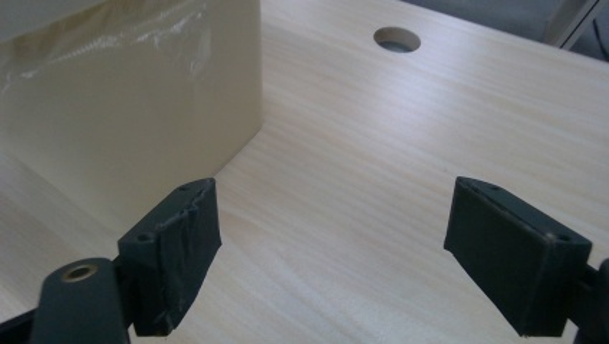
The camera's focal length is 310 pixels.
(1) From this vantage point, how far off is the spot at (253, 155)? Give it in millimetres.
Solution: 231 mm
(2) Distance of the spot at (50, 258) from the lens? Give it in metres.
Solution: 0.182 m
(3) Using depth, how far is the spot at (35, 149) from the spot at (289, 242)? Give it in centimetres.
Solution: 13.1 cm
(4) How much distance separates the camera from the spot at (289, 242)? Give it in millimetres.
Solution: 194 mm
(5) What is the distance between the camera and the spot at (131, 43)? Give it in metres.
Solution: 0.114 m
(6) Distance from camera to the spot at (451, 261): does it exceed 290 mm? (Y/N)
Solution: N
